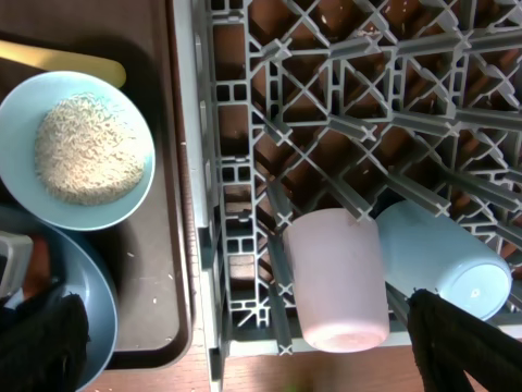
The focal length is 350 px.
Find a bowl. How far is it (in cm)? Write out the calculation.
Location: (49, 87)
Edge pixels: (13, 90), (134, 210)
Apparent span = sqrt((134 - 13)**2 + (210 - 90)**2) = 170 px
True span ~ 12.0 cm
Depth = focal length * true span / apparent span = 350 * 12.0 / 170 = 24.7 cm
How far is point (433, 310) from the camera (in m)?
0.084
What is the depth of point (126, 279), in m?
0.346
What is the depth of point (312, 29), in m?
0.267
